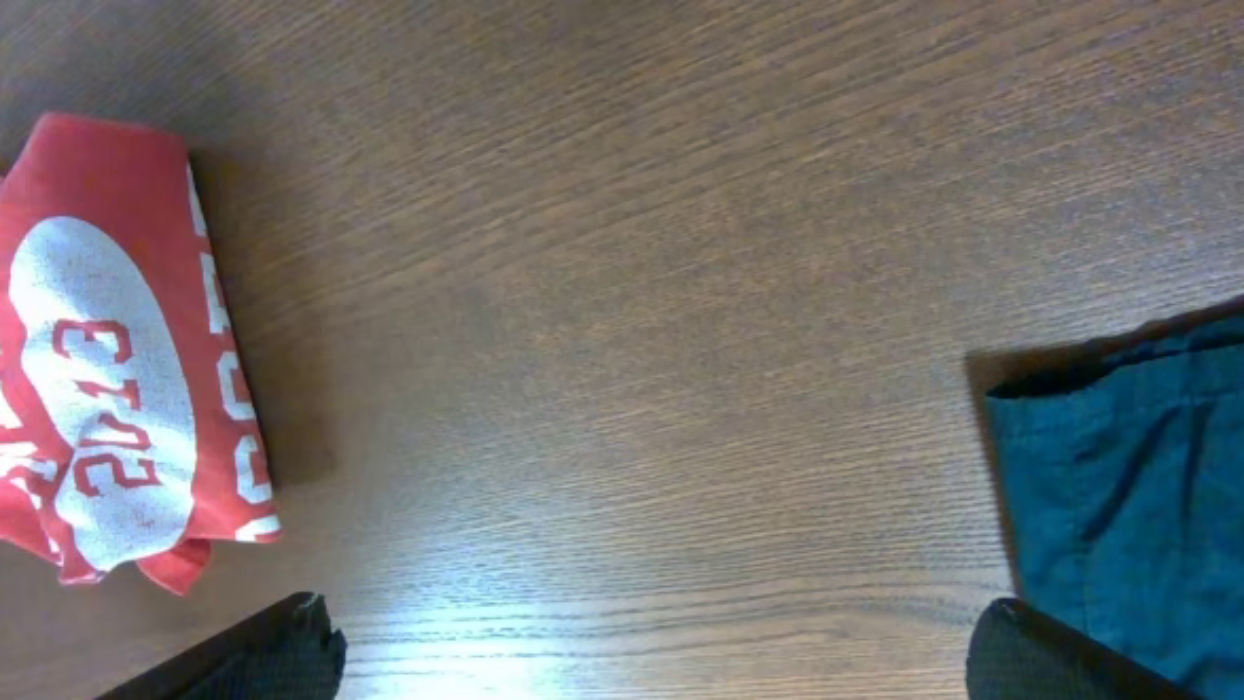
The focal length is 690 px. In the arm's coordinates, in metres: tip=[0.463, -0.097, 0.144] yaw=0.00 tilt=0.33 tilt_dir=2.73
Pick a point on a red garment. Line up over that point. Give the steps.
Red garment: at (123, 474)
Where the gripper would land: (790, 357)
Offset right in the image: about -0.265 m
Offset up in the image: about -0.059 m
Image right, in the arm's axes = (cos(yaw), sin(yaw)) = (cos(0.00), sin(0.00)) = (1.000, 0.000)
Image up, in the arm's axes = (-sin(yaw), cos(yaw)) = (0.000, 1.000)
Move = offset right * image right + offset up * image up = -0.265 * (1.000, 0.000) + (-0.059) * (0.000, 1.000) = (-0.265, -0.059) m
New position = tip + move = (0.463, -0.097) + (-0.265, -0.059) = (0.198, -0.156) m
Length of the move = sqrt((-0.265)^2 + (-0.059)^2) = 0.271 m
Lined up already (within 0.02 m)? 0.271 >= 0.02, so no
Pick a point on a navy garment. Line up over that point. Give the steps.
Navy garment: at (1170, 442)
Where the gripper would land: (790, 357)
Offset right in the image: about 0.112 m
Offset up in the image: about -0.014 m
Image right, in the arm's axes = (cos(yaw), sin(yaw)) = (cos(0.00), sin(0.00)) = (1.000, 0.000)
Image up, in the arm's axes = (-sin(yaw), cos(yaw)) = (0.000, 1.000)
Move = offset right * image right + offset up * image up = 0.112 * (1.000, 0.000) + (-0.014) * (0.000, 1.000) = (0.112, -0.014) m
New position = tip + move = (0.463, -0.097) + (0.112, -0.014) = (0.575, -0.111) m
Length of the move = sqrt(0.112^2 + (-0.014)^2) = 0.113 m
Lined up already (within 0.02 m)? 0.113 >= 0.02, so no
